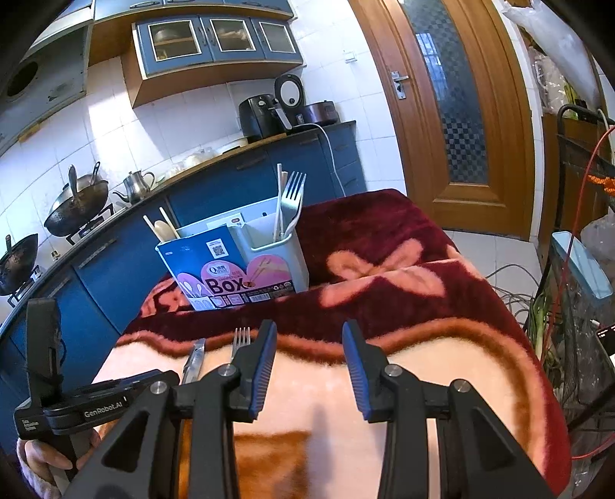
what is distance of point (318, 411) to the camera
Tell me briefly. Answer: Depth: 6.1 inches.
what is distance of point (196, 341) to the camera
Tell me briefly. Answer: Depth: 10.3 inches.
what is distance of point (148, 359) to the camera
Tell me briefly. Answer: Depth: 10.0 inches.
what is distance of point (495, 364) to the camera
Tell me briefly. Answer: Depth: 5.1 inches.
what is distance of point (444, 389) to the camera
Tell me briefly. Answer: Depth: 2.7 inches.
